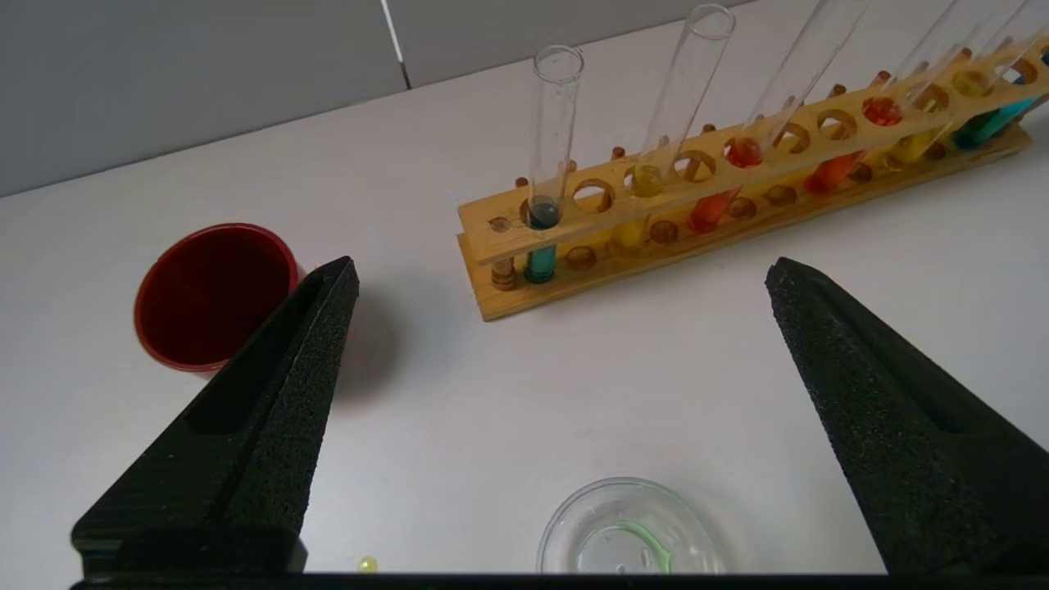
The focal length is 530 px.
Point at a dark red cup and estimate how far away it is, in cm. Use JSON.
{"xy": [224, 275], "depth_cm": 30.5}
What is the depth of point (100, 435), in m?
0.328
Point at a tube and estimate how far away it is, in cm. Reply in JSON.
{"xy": [551, 87], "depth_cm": 20.5}
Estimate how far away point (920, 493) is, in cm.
7.6
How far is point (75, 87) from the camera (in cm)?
35.1
